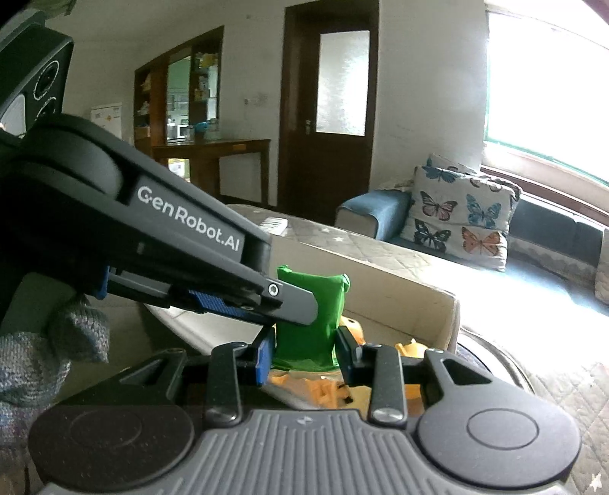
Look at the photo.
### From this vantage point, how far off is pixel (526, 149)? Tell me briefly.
Pixel (526, 149) sits 1701 mm from the camera.

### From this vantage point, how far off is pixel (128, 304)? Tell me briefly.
Pixel (128, 304) sits 333 mm from the camera.

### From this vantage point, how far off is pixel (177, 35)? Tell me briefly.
Pixel (177, 35) sits 2430 mm from the camera.

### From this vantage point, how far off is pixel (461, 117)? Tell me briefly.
Pixel (461, 117) sits 1455 mm from the camera.

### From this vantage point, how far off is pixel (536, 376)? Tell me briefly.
Pixel (536, 376) sits 234 mm from the camera.

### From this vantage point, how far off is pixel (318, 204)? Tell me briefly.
Pixel (318, 204) sits 2471 mm from the camera.

